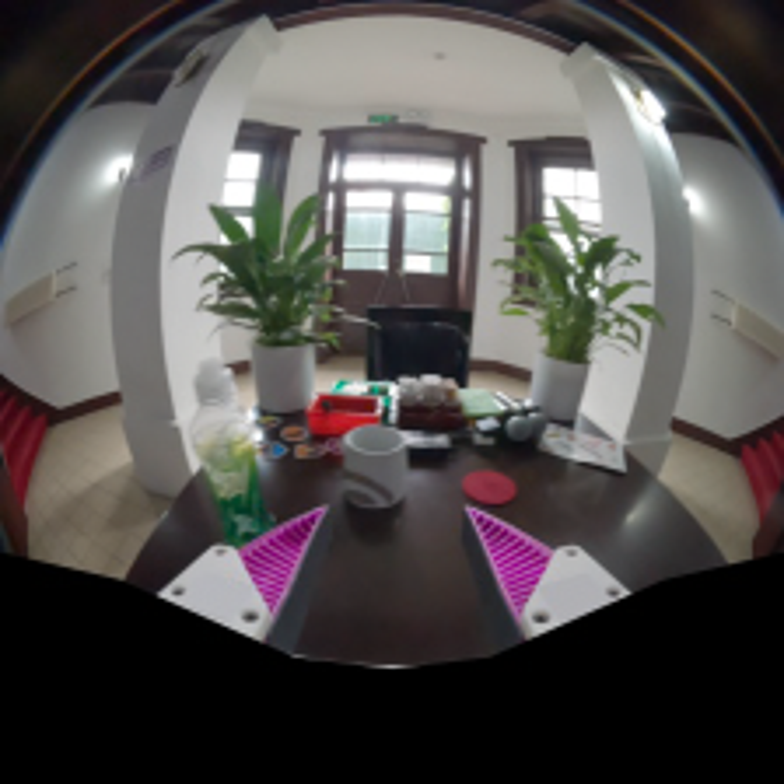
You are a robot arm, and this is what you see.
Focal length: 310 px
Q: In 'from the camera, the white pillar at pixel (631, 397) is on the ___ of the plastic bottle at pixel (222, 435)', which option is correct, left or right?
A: right
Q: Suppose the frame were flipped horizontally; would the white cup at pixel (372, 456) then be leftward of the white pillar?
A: no
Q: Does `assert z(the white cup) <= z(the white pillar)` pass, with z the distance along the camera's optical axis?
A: yes
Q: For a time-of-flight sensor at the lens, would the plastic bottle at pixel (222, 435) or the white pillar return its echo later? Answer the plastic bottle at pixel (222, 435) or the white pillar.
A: the white pillar
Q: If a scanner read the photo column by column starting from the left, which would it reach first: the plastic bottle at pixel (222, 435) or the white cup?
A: the plastic bottle
